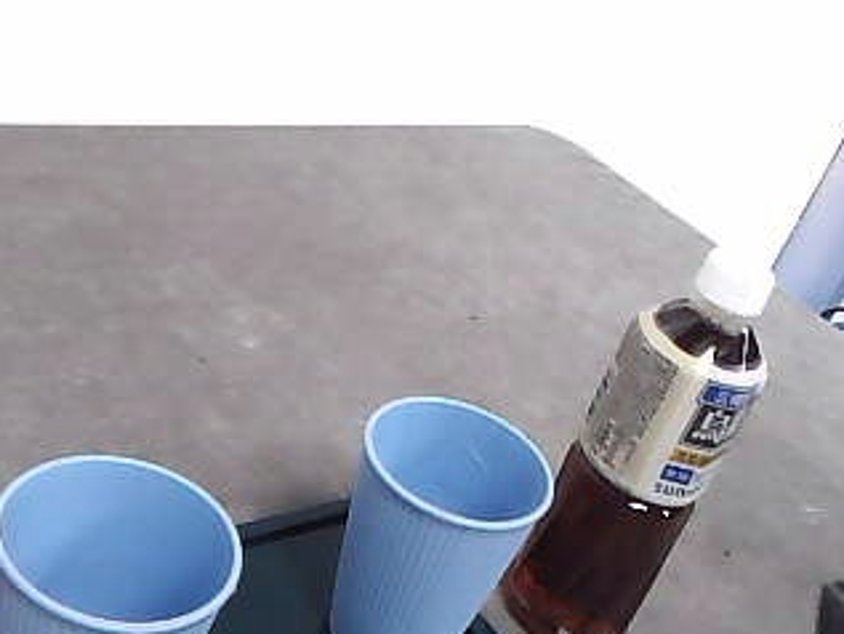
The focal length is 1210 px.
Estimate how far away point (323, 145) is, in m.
1.046
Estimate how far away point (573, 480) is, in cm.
58.3
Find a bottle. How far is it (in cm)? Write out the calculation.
Pixel: (685, 374)
Edges: (587, 421), (706, 481)
Apparent size = √((706 − 587)² + (481 − 421)²) = 133 px
True size ≈ 6.0 cm
Depth = focal length × true size ÷ apparent size = 1210 × 6.0 ÷ 133 = 54.6 cm
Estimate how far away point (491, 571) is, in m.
0.511
